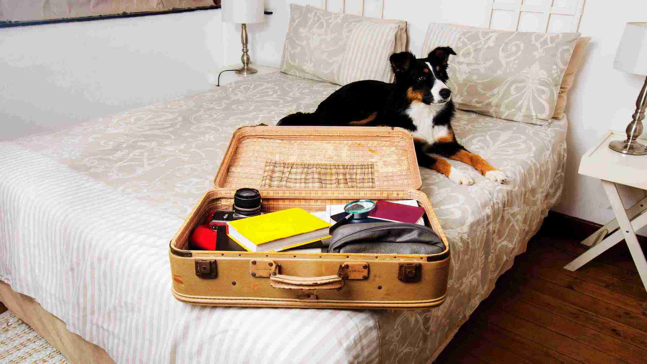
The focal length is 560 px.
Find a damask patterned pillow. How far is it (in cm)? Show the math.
Location: (504, 70)
Opposite edges: (422, 50), (561, 82)
Apparent span = √((561 − 422)² + (82 − 50)²) = 143 px
True span ≈ 55.1 cm
Distance = focal length × true span ÷ apparent span = 560 × 55.1 ÷ 143 = 215.8 cm
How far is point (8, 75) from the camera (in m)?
2.526
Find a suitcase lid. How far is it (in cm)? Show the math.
Location: (320, 158)
Opposite edges: (223, 158), (415, 158)
Apparent span = 415 − 223 = 192 px
True span ≈ 57.8 cm
Distance = focal length × true span ÷ apparent span = 560 × 57.8 ÷ 192 = 168.6 cm
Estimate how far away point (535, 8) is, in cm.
228.8
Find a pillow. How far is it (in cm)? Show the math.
Location: (566, 76)
Opposite edges: (426, 39), (574, 77)
Apparent span = √((574 − 426)² + (77 − 39)²) = 153 px
True span ≈ 59.9 cm
Distance = focal length × true span ÷ apparent span = 560 × 59.9 ÷ 153 = 219.2 cm
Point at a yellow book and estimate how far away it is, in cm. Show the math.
Location: (277, 231)
Opposite edges: (227, 234), (329, 225)
Apparent span = √((329 − 227)² + (234 − 225)²) = 102 px
True span ≈ 22.2 cm
Distance = focal length × true span ÷ apparent span = 560 × 22.2 ÷ 102 = 121.9 cm
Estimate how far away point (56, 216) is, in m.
1.453
